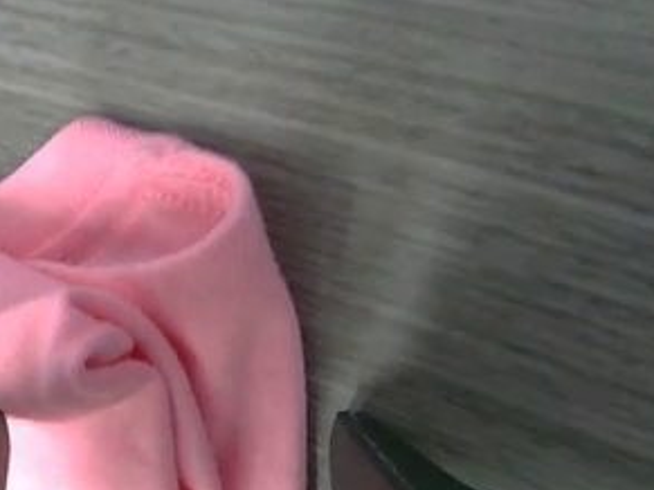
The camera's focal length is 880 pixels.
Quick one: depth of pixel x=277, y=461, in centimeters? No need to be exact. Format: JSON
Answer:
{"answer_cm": 15}
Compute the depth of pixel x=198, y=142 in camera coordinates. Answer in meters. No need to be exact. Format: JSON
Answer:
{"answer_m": 0.15}
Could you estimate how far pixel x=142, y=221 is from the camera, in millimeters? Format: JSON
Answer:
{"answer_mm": 152}
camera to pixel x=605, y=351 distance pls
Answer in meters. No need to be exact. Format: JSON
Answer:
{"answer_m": 0.13}
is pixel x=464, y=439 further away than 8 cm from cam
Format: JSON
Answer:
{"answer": true}
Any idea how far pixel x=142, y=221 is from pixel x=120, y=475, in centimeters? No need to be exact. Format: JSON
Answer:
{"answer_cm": 4}
